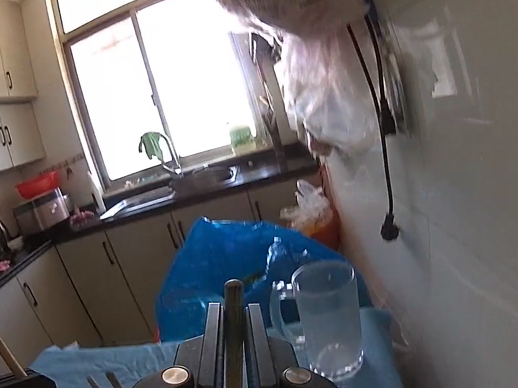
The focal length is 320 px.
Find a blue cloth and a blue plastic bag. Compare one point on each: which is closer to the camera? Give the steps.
Blue cloth: at (68, 369), depth ~ 55.1 cm
Blue plastic bag: at (259, 254), depth ~ 80.0 cm
Compare the depths: 55.1 < 80.0
Answer: blue cloth
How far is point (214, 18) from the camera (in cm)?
167.9
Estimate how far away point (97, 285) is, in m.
1.654
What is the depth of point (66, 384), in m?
0.504
